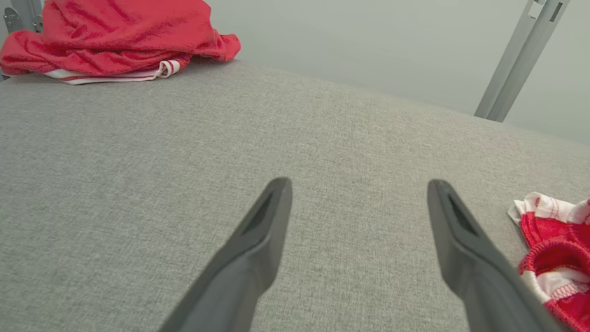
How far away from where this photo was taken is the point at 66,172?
0.246m

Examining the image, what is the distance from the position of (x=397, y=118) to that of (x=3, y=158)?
33.1 cm

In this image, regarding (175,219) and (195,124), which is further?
(195,124)

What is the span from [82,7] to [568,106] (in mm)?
845

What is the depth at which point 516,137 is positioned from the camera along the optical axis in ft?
1.256

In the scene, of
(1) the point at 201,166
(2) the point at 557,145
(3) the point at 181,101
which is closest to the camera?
(1) the point at 201,166

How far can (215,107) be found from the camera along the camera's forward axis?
33.1cm

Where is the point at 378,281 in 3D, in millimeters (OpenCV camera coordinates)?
(50, 69, 197)

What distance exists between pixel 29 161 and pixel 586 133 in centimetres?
93.4

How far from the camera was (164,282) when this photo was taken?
0.623ft

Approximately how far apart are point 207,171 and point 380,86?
55.1cm

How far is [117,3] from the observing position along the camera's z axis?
1.152ft

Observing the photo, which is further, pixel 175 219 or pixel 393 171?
pixel 393 171

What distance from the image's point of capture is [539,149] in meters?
0.358

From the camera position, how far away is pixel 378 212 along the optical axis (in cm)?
23.9

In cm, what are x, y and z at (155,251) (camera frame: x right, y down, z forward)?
(-7.7, 4.8, 20.3)

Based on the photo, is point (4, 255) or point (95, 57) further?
point (95, 57)

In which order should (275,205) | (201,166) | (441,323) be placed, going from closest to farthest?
(275,205), (441,323), (201,166)

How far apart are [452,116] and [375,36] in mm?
324

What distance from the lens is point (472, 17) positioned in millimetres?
603

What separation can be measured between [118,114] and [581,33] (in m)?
0.774

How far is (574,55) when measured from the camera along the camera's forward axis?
0.599m

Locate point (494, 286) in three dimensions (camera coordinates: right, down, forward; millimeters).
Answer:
(41, 25, 65)
